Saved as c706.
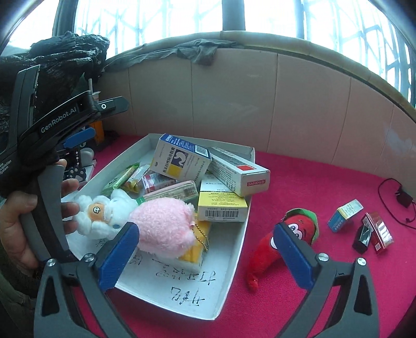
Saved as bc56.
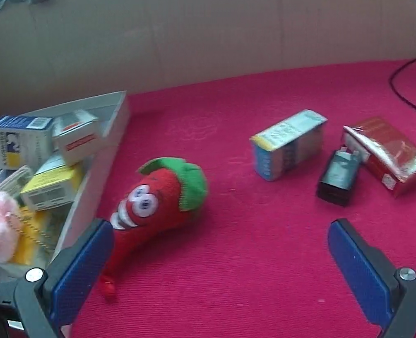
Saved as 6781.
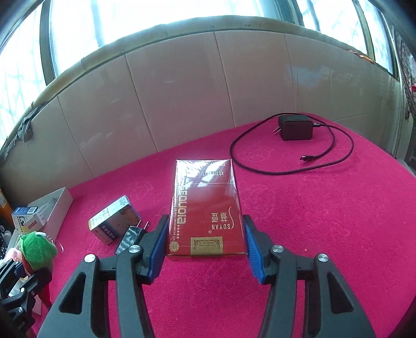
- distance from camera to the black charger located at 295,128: 26.1 cm
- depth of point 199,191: 12.0 cm
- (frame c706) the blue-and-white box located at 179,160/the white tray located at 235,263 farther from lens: The blue-and-white box
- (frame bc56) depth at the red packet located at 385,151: 18.6 cm
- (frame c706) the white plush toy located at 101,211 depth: 15.8 cm
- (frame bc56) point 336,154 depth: 19.9 cm
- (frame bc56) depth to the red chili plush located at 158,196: 17.6 cm
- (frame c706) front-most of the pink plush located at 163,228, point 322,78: The pink plush located at 163,228
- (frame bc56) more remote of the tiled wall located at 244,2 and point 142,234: The tiled wall located at 244,2
